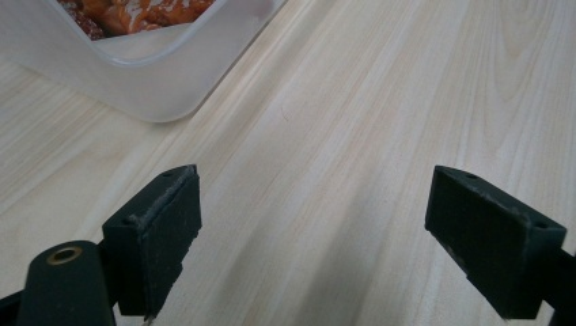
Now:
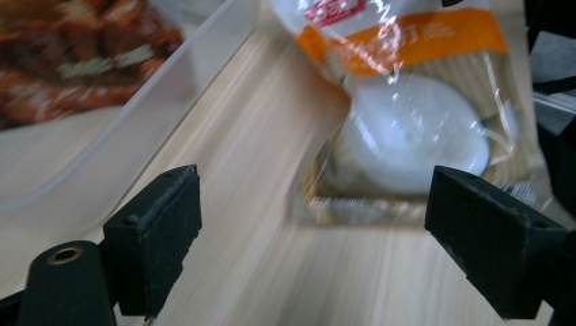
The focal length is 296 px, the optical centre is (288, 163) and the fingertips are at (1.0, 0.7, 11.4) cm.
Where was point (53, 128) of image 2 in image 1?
[142, 38]
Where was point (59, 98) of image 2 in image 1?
[149, 6]
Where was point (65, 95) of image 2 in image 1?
[155, 4]
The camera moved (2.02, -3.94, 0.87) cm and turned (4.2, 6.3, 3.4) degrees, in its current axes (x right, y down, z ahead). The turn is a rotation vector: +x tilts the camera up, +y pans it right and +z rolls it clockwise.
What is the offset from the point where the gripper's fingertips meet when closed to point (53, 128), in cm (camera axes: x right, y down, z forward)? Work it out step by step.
Match in image 1: (142, 38)
Lens distortion: small
Without the rotation = (142, 38) rotated by (-4.2, -6.3, -3.4) degrees = (97, 66)
Parallax in y = 66 - 128 = -62 px
Pixels from centre = 66 - 163 = -97 px
Depth = (focal length * move down - pixels from centre * move ahead) / parallax = (296 * (-3.94) - (-97) * 0.87) / (-62) = (-1166.24 - (-84.39)) / (-62) = -1081.85 / (-62) = 17.4 cm
Right of the camera = (x - centre x) * depth / focal length = (53 - 288) * 17.4 / 296 = -13.8 cm
Down from the camera = (y - centre y) * depth / focal length = (128 - 163) * 17.4 / 296 = -2.1 cm
Offset = (right, down, depth) - fingertips = (-13.8, -2.1, 17.4) - (1.0, 0.7, 11.4) = (-14.8, -2.8, 6.0) cm
Would the fingertips close on that exact spot? no
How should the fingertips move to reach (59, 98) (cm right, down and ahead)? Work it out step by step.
Match in image 1: (149, 6)
Lens distortion: small
Without the rotation = (149, 6) rotated by (-4.2, -6.3, -3.4) degrees = (104, 34)
Parallax in y = 34 - 98 = -64 px
Pixels from centre = 34 - 163 = -129 px
Depth = (focal length * move down - pixels from centre * move ahead) / parallax = (296 * (-3.94) - (-129) * 0.87) / (-64) = (-1166.24 - (-112.23)) / (-64) = -1054.01 / (-64) = 16.5 cm
Right of the camera ~ -12.9 cm
Down from the camera ~ -3.7 cm
Offset = (right, down, depth) - fingertips = (-12.9, -3.7, 16.5) - (1.0, 0.7, 11.4) = (-13.9, -4.4, 5.1) cm
Would the fingertips close on that exact spot? no
